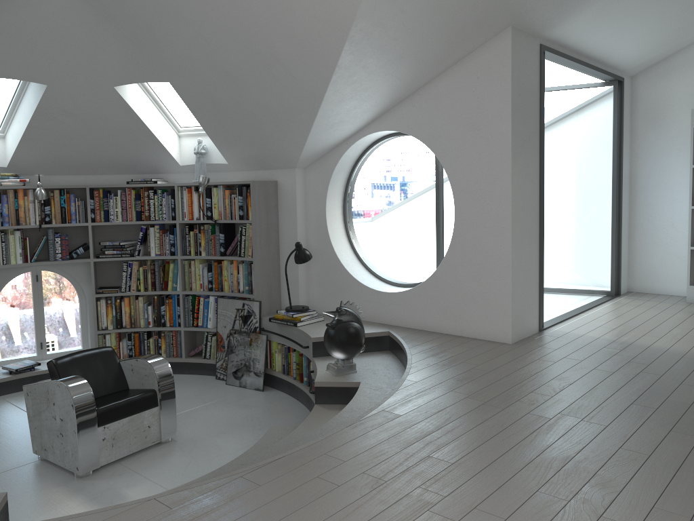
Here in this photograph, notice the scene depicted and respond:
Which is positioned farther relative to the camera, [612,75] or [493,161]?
[612,75]

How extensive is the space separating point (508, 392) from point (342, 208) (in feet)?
9.82

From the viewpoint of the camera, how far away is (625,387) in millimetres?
3675

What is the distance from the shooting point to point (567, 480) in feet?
8.25

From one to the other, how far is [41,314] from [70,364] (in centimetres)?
227

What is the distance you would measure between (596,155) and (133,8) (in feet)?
85.2

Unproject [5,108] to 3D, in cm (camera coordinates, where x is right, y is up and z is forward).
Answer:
(-978, 384, 1722)

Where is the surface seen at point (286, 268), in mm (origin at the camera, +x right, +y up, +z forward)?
(-569, -249, 5638)

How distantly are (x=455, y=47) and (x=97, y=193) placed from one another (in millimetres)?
3960

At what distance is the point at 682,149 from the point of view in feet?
21.4

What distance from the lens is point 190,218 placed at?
635 centimetres

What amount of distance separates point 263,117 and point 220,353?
8.26 ft

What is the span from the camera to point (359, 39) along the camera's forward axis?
4.00 metres

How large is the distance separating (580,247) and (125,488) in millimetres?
26245

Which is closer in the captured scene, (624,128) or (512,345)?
(512,345)

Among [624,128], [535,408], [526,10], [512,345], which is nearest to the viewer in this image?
[535,408]

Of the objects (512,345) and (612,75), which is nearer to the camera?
(512,345)

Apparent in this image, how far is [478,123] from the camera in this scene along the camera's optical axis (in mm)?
4788

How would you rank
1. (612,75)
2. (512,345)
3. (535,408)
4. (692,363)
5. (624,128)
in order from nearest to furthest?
1. (535,408)
2. (692,363)
3. (512,345)
4. (612,75)
5. (624,128)

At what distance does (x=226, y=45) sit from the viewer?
4481mm

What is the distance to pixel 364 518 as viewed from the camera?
7.40 feet

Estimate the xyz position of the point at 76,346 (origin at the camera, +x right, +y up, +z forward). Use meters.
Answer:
(-13.93, -5.34, 30.90)

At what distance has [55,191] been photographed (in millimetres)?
6139
